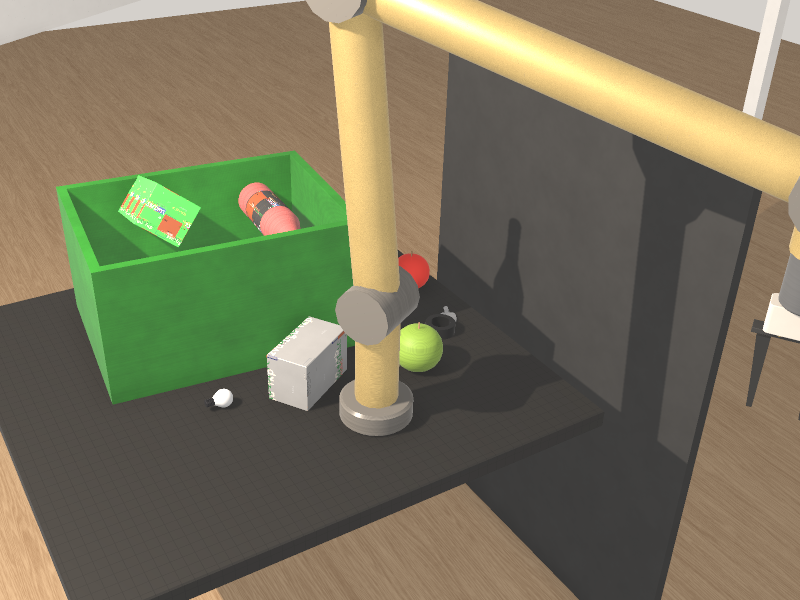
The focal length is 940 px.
viewer distance to the box located at <159, 210>	1.34 metres
closer to camera (the bottle located at <267, 210> vs the spot at <167, 554>)	The spot at <167, 554>
the spot at <217, 211> or the bulb located at <220, 399> in front	The bulb located at <220, 399>
the spot at <354, 257> distance to camera	1.21 metres
farther target (the spot at <98, 483>, the spot at <648, 421>)	The spot at <648, 421>
estimated depth of the spot at <90, 357>	1.46 metres
3D distance between the bulb located at <220, 399> and the box located at <159, 210>	0.29 metres
